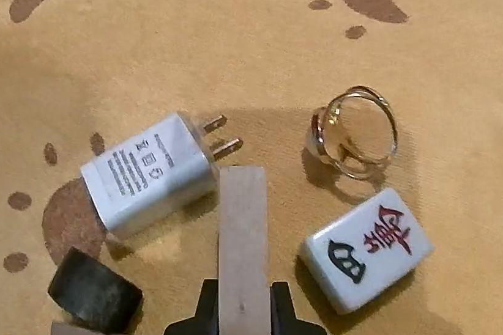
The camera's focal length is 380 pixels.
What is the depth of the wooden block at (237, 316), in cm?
10.4
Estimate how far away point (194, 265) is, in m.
0.136
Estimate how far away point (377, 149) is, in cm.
15.4
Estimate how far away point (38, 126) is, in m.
0.159
